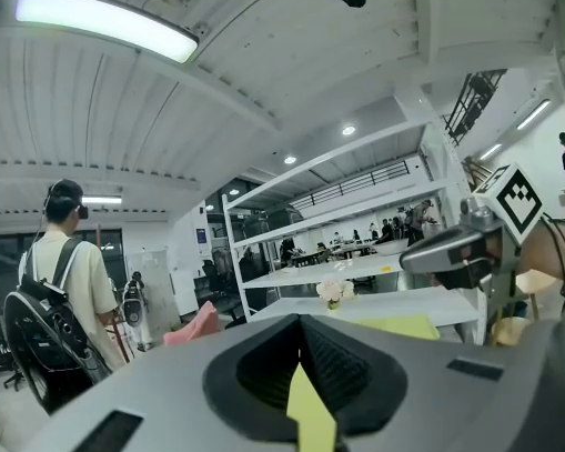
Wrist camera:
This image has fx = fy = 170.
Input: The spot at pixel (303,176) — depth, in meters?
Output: 1.426
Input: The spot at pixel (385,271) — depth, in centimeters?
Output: 91.5
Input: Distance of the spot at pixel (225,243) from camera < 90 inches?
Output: no
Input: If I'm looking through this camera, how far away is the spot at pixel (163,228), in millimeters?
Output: 3919
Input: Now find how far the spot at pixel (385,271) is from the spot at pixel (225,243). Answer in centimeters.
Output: 546.1
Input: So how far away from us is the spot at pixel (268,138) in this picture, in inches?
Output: 84.2
